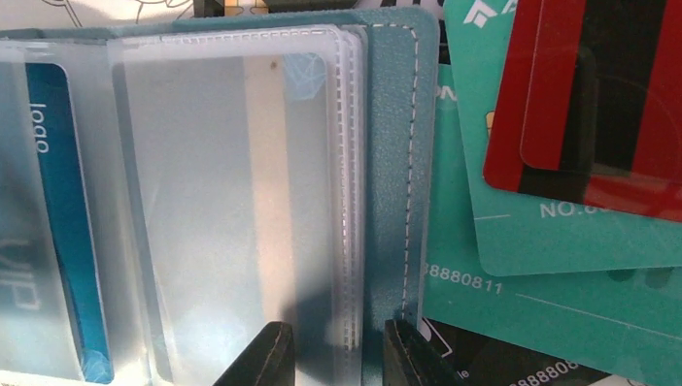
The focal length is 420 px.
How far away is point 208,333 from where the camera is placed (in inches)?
4.10

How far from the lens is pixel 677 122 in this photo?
0.067 meters

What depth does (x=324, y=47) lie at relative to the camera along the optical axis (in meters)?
0.077

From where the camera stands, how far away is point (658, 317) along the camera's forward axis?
7.7 cm

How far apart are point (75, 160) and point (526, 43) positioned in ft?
0.335

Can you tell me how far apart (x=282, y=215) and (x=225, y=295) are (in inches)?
1.05

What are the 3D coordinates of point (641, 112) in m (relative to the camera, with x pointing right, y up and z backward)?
(0.049, 0.013, -0.069)

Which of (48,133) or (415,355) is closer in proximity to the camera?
(415,355)

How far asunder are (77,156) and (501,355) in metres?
0.109

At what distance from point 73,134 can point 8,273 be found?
1.89 inches

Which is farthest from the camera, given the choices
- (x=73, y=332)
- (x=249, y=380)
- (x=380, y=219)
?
(x=73, y=332)

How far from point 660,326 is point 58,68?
13.6 centimetres

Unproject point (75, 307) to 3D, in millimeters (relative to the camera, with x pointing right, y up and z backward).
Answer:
(-72, -31, -111)

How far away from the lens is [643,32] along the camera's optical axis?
0.067 metres

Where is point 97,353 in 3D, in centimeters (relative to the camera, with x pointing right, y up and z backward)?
(-6.8, -4.5, -11.5)

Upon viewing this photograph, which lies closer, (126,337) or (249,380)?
(249,380)

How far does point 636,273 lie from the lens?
0.076m

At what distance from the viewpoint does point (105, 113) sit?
9.5 centimetres

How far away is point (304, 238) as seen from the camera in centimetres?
8.9

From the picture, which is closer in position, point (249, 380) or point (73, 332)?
point (249, 380)

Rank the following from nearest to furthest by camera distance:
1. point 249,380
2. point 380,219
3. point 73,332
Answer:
point 249,380 < point 380,219 < point 73,332

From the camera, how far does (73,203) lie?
0.103 m
